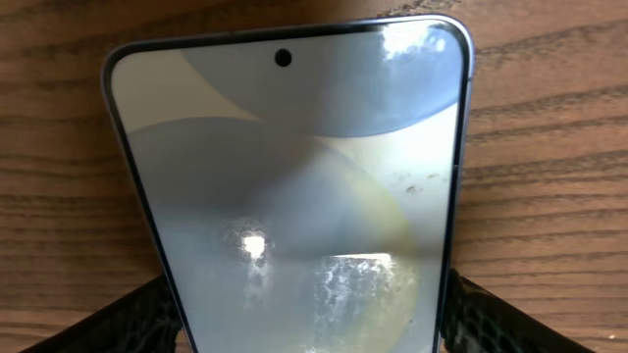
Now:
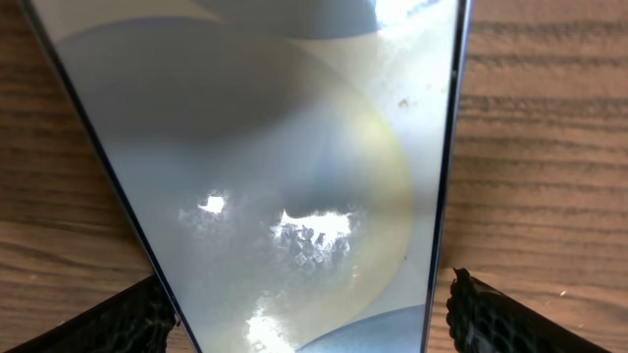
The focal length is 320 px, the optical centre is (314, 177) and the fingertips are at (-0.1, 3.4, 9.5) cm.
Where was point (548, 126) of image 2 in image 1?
[545, 184]
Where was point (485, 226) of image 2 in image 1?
[506, 278]
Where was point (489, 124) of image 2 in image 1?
[486, 189]
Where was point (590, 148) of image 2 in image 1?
[596, 197]
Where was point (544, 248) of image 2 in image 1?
[575, 294]
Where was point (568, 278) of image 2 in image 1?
[613, 321]
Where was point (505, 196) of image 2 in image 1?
[520, 249]
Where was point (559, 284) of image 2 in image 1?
[605, 328]
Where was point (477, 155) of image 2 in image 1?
[482, 217]
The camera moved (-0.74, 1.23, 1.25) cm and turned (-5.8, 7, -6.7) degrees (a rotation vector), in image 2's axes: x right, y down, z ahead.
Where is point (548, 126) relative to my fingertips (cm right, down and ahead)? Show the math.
Match in image 1: (545, 184)
Lens distortion: small
Corrected for the turn = (545, 184) rotated by (5.8, -7, 6.7) degrees = (490, 175)
Disparity in x = 490 - 548 = -58 px
Pixels from centre = 490 - 314 = 176 px
Depth = (focal length × move right - pixels from centre × move ahead) / disparity = (320 × (-0.74) - 176 × 1.25) / (-58) = (-236.8 - 220) / (-58) = -456.8 / (-58) = 7.9 cm
Right of the camera = (x - centre x) × depth / focal length = (548 - 314) × 7.9 / 320 = 5.8 cm
Down from the camera = (y - centre y) × depth / focal length = (126 - 177) × 7.9 / 320 = -1.3 cm
From the fingertips = (right, down, depth) - fingertips = (5.8, -1.3, 7.9) - (-0.1, 3.4, 9.5) = (5.9, -4.7, -1.6) cm
Between the fingers? no
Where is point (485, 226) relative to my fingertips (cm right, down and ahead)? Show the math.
Match in image 1: (506, 278)
Lens distortion: small
Corrected for the turn = (506, 278) rotated by (5.8, -7, 6.7) degrees = (442, 256)
Disparity in x = 442 - 485 = -43 px
Pixels from centre = 442 - 314 = 128 px
Depth = (focal length × move right - pixels from centre × move ahead) / disparity = (320 × (-0.74) - 128 × 1.25) / (-43) = (-236.8 - 160) / (-43) = -396.8 / (-43) = 9.2 cm
Right of the camera = (x - centre x) × depth / focal length = (485 - 314) × 9.2 / 320 = 4.9 cm
Down from the camera = (y - centre y) × depth / focal length = (226 - 177) × 9.2 / 320 = 1.4 cm
From the fingertips = (right, down, depth) - fingertips = (4.9, 1.4, 9.2) - (-0.1, 3.4, 9.5) = (5.0, -2.0, -0.3) cm
Between the fingers? no
